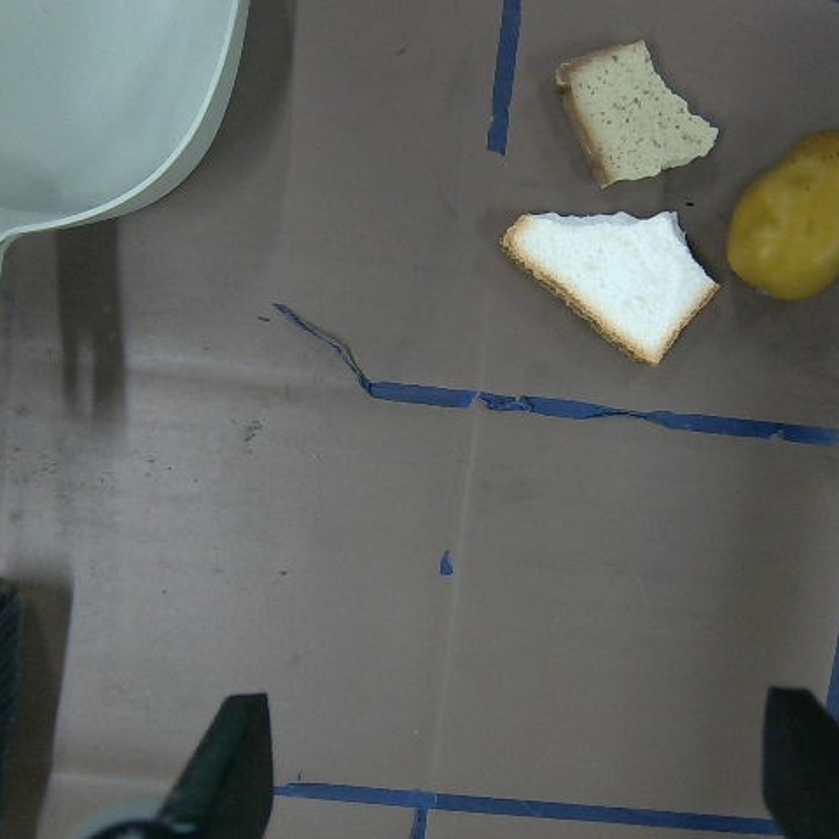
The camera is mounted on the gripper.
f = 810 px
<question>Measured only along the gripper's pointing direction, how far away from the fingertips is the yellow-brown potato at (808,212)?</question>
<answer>25.9 cm forward.</answer>
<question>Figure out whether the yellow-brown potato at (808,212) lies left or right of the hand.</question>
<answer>It's right for the yellow-brown potato at (808,212).</answer>
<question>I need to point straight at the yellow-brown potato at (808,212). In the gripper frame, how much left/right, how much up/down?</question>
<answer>The gripper should go 16.3 cm right and 13.3 cm up.</answer>
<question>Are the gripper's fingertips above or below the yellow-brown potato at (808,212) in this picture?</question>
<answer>In the picture, the gripper's fingertips are below the yellow-brown potato at (808,212).</answer>
